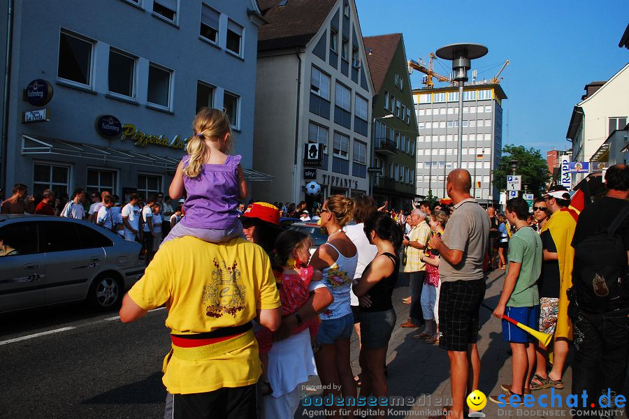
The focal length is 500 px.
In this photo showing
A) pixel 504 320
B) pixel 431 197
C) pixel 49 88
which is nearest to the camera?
pixel 504 320

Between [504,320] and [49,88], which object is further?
[49,88]

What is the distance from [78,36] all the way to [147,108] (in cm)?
318

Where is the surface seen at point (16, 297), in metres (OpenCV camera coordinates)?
(-3.95, 1.17, 6.61)

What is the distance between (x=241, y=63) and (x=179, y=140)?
5.58 meters

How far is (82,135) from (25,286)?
30.4 ft

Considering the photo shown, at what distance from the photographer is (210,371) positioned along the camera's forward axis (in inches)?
85.7

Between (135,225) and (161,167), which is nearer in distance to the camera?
(135,225)

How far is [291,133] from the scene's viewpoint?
90.8ft

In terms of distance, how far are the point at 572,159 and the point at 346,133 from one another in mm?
40472

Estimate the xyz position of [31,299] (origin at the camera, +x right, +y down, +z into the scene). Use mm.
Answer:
(-3863, 1227, 6812)

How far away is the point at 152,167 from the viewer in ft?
56.9

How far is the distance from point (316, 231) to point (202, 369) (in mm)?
7524

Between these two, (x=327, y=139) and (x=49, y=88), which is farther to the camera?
(x=327, y=139)

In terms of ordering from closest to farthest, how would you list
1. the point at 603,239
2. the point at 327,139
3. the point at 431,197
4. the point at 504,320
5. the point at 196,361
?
the point at 196,361, the point at 603,239, the point at 504,320, the point at 327,139, the point at 431,197

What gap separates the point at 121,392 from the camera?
458 cm

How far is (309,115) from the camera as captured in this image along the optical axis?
2852cm

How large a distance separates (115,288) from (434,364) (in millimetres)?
5331

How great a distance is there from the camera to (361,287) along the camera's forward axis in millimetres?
3811

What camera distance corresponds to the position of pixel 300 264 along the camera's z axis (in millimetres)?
2795

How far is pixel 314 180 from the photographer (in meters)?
28.8

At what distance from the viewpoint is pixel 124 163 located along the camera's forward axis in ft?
52.5

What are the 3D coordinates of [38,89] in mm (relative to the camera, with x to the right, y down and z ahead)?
(-7141, -3104, 12914)
